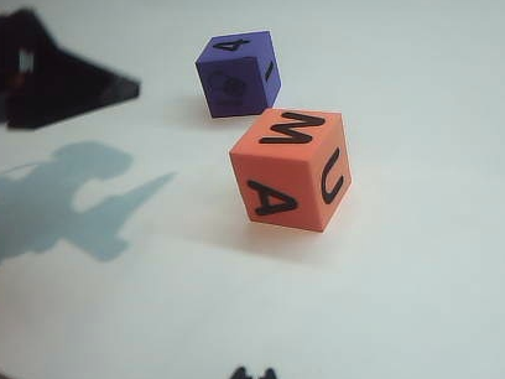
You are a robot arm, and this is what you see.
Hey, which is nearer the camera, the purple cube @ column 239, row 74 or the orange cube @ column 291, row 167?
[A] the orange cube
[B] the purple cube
A

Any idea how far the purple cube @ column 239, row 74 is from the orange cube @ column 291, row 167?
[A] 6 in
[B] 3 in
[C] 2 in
A

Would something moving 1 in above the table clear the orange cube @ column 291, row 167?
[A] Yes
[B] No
B

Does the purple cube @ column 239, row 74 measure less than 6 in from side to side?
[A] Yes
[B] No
A

